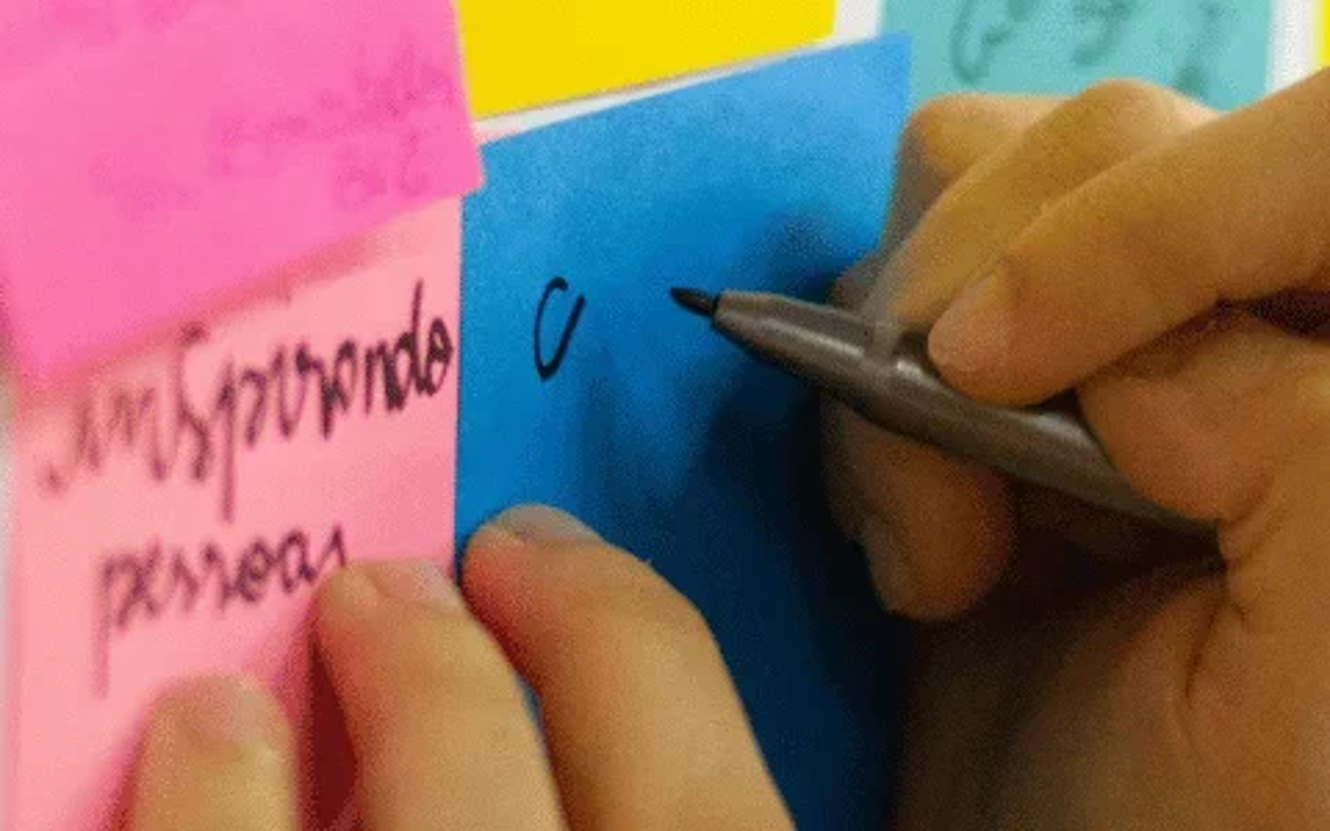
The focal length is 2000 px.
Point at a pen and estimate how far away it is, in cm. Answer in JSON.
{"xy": [921, 394], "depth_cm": 21.4}
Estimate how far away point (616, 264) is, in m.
0.226
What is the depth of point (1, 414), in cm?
17.1
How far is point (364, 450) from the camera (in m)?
0.199
